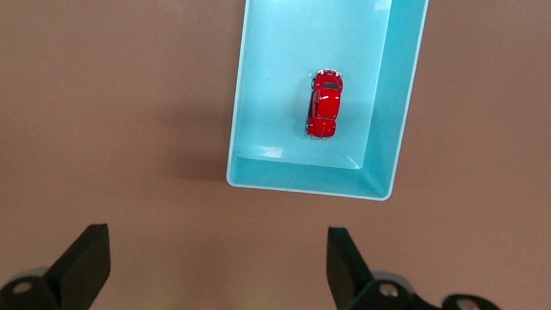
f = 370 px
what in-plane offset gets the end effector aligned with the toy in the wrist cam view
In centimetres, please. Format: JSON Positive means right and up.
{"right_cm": 13.8, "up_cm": 0.8}

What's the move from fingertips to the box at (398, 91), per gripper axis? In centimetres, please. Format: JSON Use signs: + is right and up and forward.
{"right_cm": 23.4, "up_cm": 3.1, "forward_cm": 37.3}

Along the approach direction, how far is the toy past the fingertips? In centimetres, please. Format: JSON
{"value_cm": 41.3}

